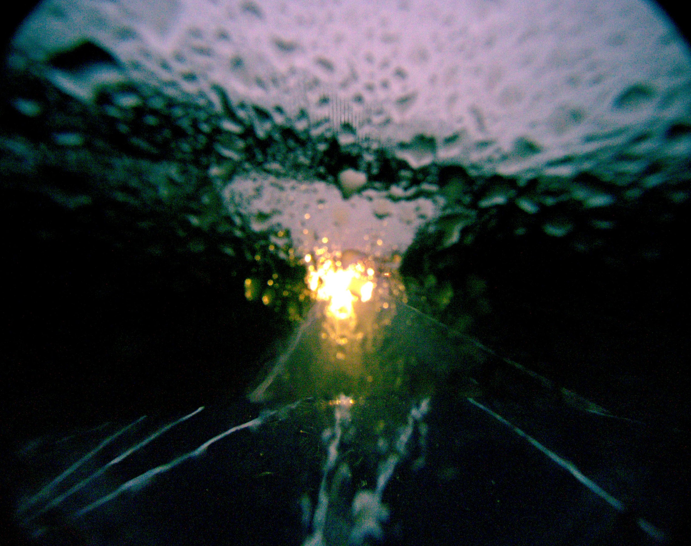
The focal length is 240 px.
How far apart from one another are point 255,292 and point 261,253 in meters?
7.70

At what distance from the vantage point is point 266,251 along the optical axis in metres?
25.3

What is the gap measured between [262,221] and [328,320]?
57851 millimetres

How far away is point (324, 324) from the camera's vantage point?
778cm

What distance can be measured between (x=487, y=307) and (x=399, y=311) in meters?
3.43

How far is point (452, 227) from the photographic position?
114ft

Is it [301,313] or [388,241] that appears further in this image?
[301,313]

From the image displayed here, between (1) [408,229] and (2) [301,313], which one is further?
(1) [408,229]

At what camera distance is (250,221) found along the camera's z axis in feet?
160

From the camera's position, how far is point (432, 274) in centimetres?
3611

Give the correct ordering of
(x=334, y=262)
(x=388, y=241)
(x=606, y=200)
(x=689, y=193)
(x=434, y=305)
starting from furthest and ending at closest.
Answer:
1. (x=606, y=200)
2. (x=689, y=193)
3. (x=434, y=305)
4. (x=334, y=262)
5. (x=388, y=241)

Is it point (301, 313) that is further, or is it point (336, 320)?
point (301, 313)

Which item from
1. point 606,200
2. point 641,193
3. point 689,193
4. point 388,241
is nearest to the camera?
point 388,241

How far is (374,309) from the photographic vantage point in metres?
9.99

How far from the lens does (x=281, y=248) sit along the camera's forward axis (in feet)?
83.7

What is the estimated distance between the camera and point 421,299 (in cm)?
1248

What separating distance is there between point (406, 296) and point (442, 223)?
2435cm

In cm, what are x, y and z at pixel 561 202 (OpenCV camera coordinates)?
(1166, -397, 1321)

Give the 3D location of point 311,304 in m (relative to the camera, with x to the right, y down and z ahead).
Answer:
(-1.92, 1.56, 13.02)

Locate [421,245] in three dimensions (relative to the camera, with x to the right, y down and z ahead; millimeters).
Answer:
(13417, -5344, 43328)

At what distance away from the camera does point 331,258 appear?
117 inches

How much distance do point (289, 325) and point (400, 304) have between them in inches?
210

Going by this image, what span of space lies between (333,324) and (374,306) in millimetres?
3528
